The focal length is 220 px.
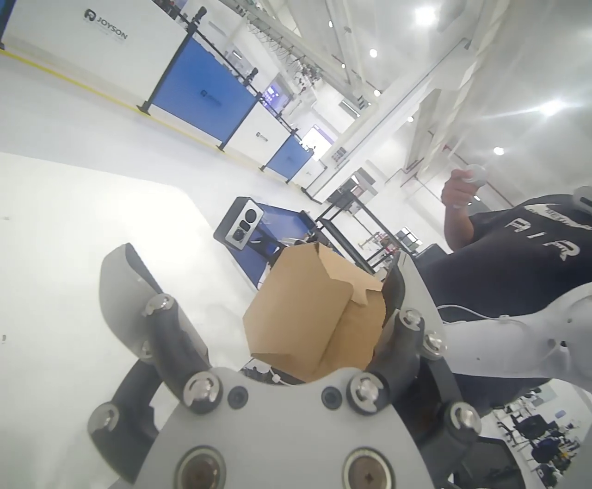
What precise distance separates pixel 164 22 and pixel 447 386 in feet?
11.52

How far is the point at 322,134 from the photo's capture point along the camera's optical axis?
648.8 cm

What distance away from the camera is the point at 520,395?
18.08 inches

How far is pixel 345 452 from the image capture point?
4.9 cm

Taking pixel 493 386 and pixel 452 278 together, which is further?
pixel 452 278

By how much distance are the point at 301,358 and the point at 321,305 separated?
3.3 centimetres

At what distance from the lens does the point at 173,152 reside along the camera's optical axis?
2.59 metres

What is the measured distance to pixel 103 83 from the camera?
2287mm

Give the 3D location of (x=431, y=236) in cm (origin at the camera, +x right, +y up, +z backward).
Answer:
(433.3, 23.2, -656.8)

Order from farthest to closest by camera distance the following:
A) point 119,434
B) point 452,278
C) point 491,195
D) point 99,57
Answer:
point 491,195, point 99,57, point 452,278, point 119,434

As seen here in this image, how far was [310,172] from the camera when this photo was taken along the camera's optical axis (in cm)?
638.9

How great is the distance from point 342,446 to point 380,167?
7.87 metres

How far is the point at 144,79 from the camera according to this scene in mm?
2505

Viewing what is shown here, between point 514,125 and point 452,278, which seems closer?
point 452,278

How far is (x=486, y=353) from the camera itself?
0.33 metres

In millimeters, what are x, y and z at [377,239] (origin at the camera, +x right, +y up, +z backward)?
(2413, 146, -5949)

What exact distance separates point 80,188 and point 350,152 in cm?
638.9

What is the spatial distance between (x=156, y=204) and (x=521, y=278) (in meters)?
0.95

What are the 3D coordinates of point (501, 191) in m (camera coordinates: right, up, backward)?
(6.348, 1.589, -6.205)

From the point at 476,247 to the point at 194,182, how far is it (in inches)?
100.96

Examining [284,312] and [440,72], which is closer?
[284,312]

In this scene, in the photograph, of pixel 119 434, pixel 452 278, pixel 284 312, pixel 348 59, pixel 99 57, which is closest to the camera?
pixel 119 434

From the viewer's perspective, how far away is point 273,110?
404.4 cm
